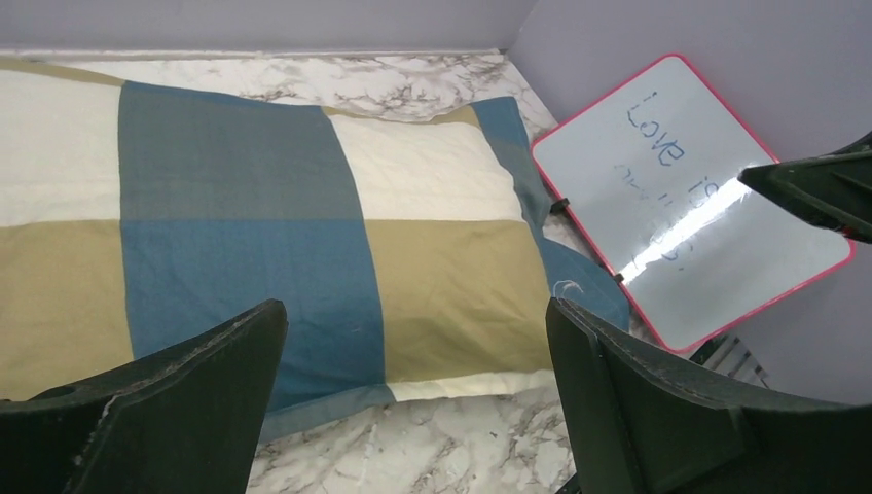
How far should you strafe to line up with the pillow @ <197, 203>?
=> From here, 6.3 inches to the left.
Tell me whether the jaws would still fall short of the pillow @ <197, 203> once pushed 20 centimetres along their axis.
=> no
